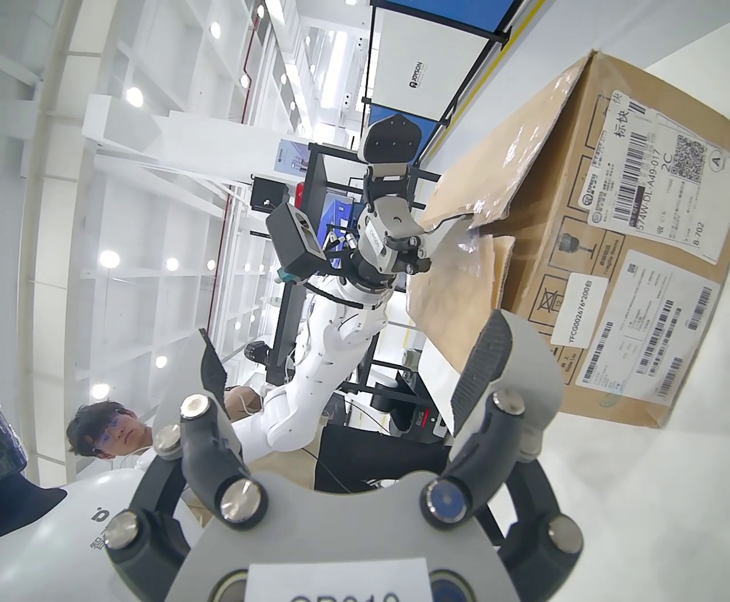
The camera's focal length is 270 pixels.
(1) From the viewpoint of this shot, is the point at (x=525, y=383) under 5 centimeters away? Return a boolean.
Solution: False
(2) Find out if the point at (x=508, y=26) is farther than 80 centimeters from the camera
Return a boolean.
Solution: True
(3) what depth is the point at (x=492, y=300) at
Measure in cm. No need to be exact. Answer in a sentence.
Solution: Along the camera's viewing axis, the point at (x=492, y=300) is 19 centimeters out.
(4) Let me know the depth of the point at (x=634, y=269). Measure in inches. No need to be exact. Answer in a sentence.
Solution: The camera is separated from the point at (x=634, y=269) by 7 inches.
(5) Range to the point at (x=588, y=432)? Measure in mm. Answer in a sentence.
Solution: Looking through the camera, the point at (x=588, y=432) is about 281 millimeters away.
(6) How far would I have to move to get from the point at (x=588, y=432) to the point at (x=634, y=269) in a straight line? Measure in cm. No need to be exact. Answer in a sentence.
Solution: The segment joining the point at (x=588, y=432) and the point at (x=634, y=269) has a length of 20 centimeters.
